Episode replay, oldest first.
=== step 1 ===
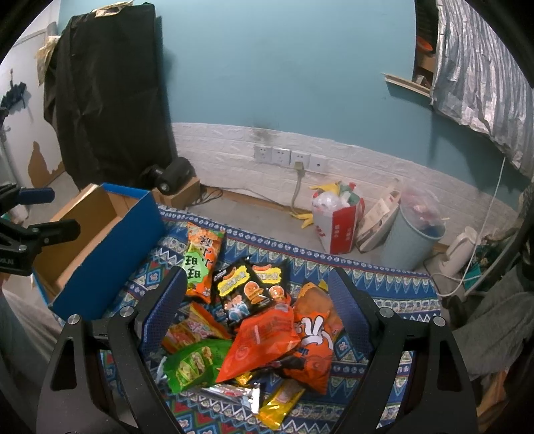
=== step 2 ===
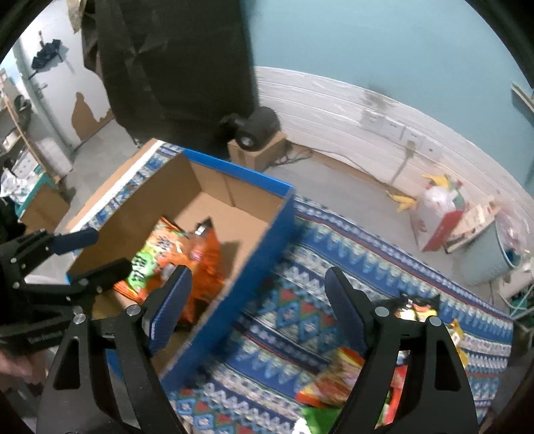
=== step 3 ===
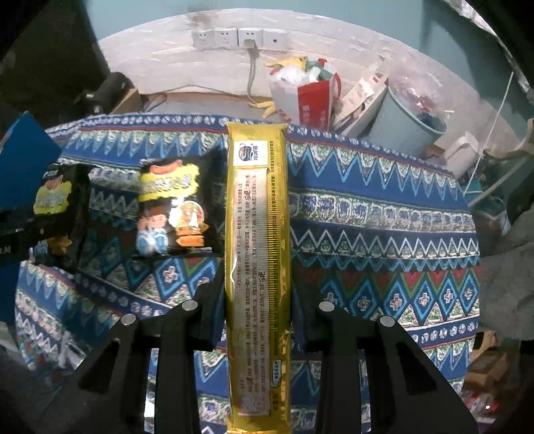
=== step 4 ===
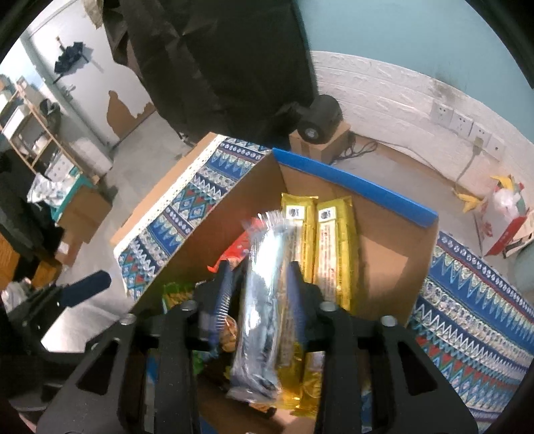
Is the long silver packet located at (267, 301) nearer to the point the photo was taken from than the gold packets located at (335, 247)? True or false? true
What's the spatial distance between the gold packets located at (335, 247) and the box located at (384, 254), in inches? The vector from the gold packets located at (335, 247) to the box located at (384, 254) has a length of 5.3 inches.
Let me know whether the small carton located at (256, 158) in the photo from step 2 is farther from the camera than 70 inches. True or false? false
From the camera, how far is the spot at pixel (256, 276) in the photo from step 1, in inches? Looking through the camera, the spot at pixel (256, 276) in the photo from step 1 is about 13.0 inches away.
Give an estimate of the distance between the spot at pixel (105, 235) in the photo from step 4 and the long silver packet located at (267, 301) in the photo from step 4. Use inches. Taking depth into account, the spot at pixel (105, 235) in the photo from step 4 and the long silver packet located at (267, 301) in the photo from step 4 are 55.0 inches apart.
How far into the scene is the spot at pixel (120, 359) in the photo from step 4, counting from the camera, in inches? The depth at the spot at pixel (120, 359) in the photo from step 4 is 1.7 inches.
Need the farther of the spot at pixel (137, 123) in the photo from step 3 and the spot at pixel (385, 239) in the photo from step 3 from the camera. Of the spot at pixel (137, 123) in the photo from step 3 and the spot at pixel (385, 239) in the photo from step 3, the more distant from the viewpoint is the spot at pixel (137, 123) in the photo from step 3.
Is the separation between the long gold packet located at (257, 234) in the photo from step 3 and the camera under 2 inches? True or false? false
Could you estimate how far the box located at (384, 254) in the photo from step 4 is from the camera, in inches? From the lens, the box located at (384, 254) in the photo from step 4 is about 9.7 inches away.
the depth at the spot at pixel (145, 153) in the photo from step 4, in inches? The camera is separated from the spot at pixel (145, 153) in the photo from step 4 by 56.1 inches.
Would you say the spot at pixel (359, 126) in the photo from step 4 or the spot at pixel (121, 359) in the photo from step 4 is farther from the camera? Of the spot at pixel (359, 126) in the photo from step 4 and the spot at pixel (121, 359) in the photo from step 4, the one sitting further away is the spot at pixel (359, 126) in the photo from step 4.
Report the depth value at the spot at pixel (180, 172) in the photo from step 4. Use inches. Measured from the camera, the spot at pixel (180, 172) in the photo from step 4 is 18.5 inches away.
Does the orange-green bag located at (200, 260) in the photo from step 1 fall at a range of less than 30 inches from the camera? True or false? true
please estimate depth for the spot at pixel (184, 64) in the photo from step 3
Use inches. The z-distance from the camera to the spot at pixel (184, 64) in the photo from step 3 is 24.6 inches.
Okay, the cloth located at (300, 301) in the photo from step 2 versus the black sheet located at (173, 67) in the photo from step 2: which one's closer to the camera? Depth-wise, of the cloth located at (300, 301) in the photo from step 2 and the black sheet located at (173, 67) in the photo from step 2, the nearer is the cloth.
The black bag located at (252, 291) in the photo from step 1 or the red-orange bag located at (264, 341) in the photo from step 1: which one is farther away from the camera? Of the two, the black bag located at (252, 291) in the photo from step 1 and the red-orange bag located at (264, 341) in the photo from step 1, the farther is the black bag.
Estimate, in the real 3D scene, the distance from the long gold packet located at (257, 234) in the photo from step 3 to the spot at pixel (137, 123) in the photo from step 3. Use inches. The vector from the long gold packet located at (257, 234) in the photo from step 3 to the spot at pixel (137, 123) in the photo from step 3 has a length of 9.0 inches.
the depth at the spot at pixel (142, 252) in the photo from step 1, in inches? The range from the camera to the spot at pixel (142, 252) in the photo from step 1 is 14.9 inches.
